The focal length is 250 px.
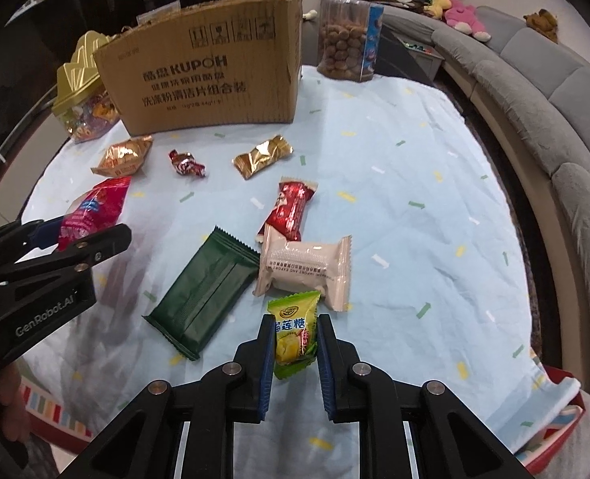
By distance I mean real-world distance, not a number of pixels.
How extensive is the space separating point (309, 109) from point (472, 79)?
3.946ft

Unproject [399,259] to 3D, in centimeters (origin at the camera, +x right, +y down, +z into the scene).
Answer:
(8.0, 1.5, 17.9)

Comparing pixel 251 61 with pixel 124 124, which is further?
pixel 124 124

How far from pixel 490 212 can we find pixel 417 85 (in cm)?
27.2

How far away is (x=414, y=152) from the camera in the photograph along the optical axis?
242 mm

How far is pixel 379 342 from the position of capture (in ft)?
0.49

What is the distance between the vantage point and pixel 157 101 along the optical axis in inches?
9.00

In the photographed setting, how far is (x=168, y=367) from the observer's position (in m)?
0.14

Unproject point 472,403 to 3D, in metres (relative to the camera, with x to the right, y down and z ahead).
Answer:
(0.133, 0.119, 0.117)

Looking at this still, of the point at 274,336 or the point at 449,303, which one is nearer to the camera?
the point at 274,336

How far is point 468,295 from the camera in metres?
0.16

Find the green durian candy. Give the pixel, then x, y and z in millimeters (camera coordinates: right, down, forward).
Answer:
[294, 332], at (0, 41, 105)

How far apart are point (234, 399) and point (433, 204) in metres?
0.22

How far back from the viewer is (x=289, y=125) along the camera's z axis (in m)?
0.27

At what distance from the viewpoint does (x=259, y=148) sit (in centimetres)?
22.4

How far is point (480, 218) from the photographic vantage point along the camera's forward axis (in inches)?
7.74

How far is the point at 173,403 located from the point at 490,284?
0.769 feet

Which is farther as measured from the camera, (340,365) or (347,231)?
(347,231)
